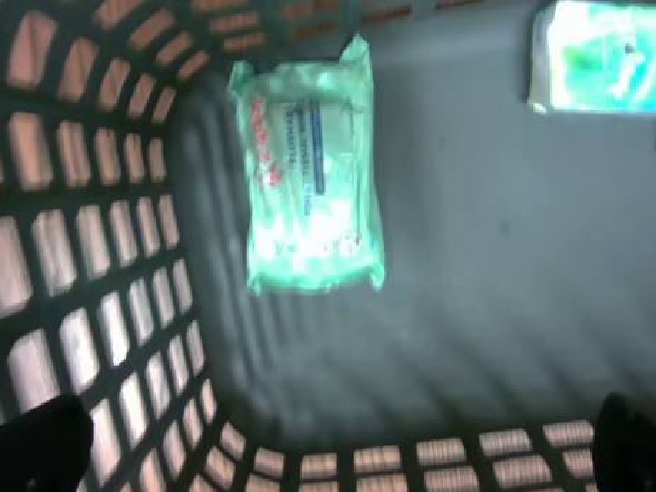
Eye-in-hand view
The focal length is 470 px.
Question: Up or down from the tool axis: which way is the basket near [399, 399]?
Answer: Down.

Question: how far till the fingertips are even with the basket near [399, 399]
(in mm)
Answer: 146mm.

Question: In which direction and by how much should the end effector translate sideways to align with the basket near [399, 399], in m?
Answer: Right by 0.051m.

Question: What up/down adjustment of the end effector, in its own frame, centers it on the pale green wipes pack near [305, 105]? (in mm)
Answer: Up by 39mm.

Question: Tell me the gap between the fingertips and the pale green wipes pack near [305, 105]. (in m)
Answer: 0.176m.

